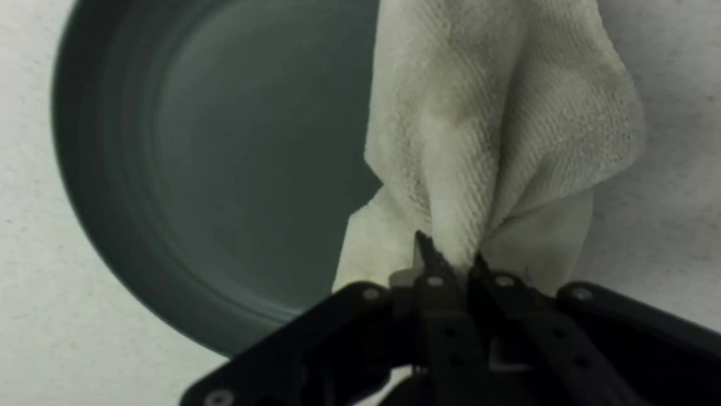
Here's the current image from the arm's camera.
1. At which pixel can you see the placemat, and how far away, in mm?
can't see any placemat
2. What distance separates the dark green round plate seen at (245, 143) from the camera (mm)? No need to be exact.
250 mm
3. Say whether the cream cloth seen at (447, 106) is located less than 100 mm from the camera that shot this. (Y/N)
N
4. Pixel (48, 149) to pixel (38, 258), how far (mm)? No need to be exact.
84 mm
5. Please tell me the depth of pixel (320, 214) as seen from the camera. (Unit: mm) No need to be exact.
263 mm
